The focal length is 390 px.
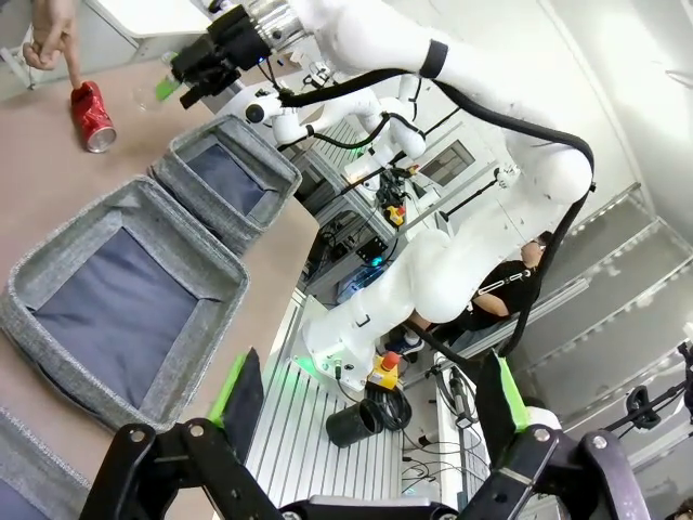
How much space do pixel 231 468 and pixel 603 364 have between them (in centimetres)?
312.9

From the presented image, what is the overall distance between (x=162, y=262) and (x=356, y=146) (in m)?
1.028

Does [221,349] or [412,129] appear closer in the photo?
[221,349]

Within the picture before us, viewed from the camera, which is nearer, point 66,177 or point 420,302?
point 66,177

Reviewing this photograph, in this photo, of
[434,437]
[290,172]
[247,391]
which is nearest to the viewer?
[247,391]

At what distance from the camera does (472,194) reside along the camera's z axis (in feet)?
10.469

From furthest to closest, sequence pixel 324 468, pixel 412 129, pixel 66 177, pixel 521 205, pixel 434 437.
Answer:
pixel 412 129, pixel 434 437, pixel 324 468, pixel 521 205, pixel 66 177

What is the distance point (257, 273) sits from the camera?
2.263ft

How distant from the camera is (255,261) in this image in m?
0.705

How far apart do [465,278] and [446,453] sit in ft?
1.624

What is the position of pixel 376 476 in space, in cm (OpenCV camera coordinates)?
(5.8, 49.4, 83.6)

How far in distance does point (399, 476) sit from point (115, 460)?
961 mm

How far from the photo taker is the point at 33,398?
0.920ft

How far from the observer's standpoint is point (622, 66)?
220.5 cm

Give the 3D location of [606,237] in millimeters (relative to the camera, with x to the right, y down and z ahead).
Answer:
(2428, -267, 3196)

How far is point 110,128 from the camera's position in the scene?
0.500 meters

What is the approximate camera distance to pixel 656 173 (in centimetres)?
278.7

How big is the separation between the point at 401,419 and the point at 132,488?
1.031 metres

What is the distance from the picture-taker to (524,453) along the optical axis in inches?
3.51

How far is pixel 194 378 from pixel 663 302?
3.239m

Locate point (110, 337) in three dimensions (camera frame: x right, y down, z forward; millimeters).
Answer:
(-279, 83, 393)

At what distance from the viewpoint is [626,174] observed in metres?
3.217

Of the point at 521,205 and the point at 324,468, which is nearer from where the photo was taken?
the point at 521,205
